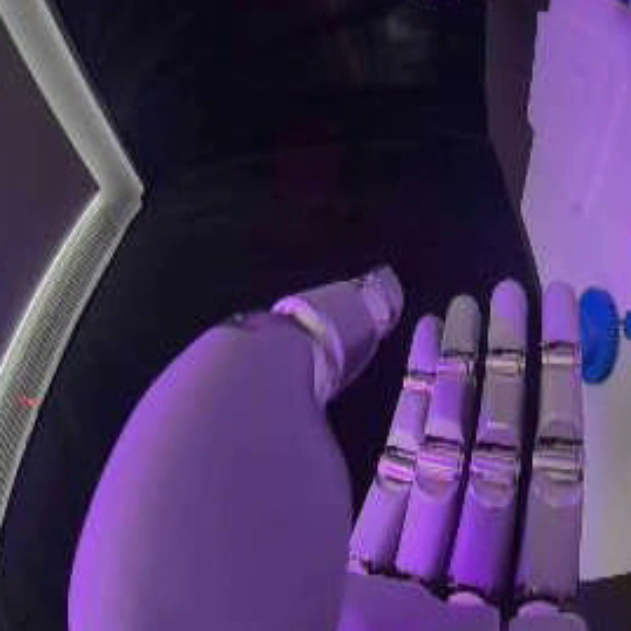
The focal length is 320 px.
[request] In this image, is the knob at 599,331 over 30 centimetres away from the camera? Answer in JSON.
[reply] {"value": false}
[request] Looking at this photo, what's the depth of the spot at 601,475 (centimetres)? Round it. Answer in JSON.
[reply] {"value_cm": 17}
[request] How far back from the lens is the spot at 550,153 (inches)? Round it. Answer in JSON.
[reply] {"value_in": 11}
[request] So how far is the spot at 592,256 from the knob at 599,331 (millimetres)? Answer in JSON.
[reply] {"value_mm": 58}
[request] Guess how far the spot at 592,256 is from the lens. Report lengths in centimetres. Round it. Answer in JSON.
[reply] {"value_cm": 20}
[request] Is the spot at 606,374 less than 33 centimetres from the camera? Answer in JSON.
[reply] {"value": true}
